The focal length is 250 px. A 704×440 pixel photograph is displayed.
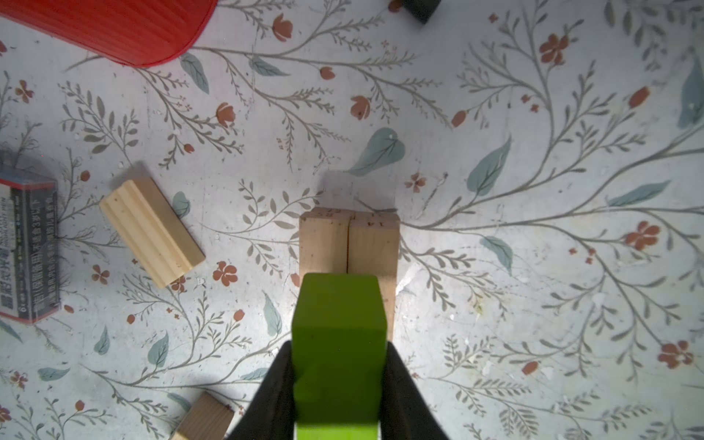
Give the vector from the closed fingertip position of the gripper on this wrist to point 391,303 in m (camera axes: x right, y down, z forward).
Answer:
(0.027, -0.008, 0.031)

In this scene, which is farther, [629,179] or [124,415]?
[124,415]

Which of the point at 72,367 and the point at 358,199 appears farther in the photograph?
the point at 72,367

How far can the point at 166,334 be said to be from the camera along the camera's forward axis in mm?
179

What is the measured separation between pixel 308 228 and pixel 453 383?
0.142 m

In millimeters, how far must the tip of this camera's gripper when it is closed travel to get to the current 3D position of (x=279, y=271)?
78

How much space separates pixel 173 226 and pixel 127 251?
4.8cm

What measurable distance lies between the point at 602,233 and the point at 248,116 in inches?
8.15

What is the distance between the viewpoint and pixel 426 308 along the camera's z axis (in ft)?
0.511

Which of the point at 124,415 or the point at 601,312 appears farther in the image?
the point at 124,415

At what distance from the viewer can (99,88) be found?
146 mm

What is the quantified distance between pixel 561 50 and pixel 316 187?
13.9 cm

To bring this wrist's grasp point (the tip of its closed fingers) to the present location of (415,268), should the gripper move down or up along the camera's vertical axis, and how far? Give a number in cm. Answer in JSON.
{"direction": "up", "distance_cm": 2.0}

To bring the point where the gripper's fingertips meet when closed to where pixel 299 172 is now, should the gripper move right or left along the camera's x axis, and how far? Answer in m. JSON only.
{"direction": "left", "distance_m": 0.023}

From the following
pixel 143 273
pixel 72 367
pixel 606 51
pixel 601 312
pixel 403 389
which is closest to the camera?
pixel 403 389

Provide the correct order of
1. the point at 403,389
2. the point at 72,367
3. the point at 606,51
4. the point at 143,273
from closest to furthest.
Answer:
1. the point at 403,389
2. the point at 606,51
3. the point at 143,273
4. the point at 72,367

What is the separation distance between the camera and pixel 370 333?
74mm

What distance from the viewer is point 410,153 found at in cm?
13.7

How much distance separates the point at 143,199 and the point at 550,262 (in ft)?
0.782

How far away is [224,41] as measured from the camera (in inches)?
5.29

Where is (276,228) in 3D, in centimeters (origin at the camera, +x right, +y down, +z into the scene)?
(-3.9, 0.8, 15.4)

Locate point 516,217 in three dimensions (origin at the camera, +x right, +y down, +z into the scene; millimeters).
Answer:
(100, 2, 139)

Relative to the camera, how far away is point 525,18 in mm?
119

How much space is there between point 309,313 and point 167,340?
16.5 cm

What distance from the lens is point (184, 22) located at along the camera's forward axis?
0.123m

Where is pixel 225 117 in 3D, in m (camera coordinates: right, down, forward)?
(-0.066, -0.052, 0.143)

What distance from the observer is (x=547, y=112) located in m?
0.127
